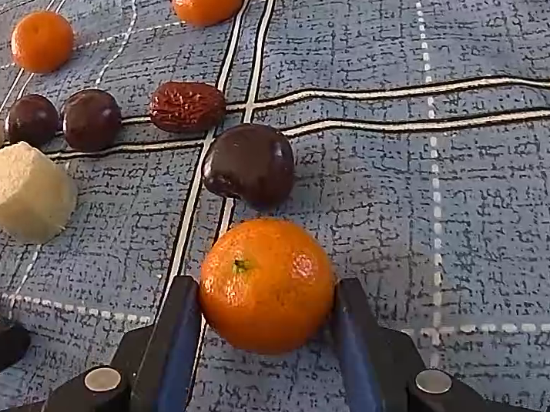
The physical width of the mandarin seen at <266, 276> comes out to 3.3 centimeters.
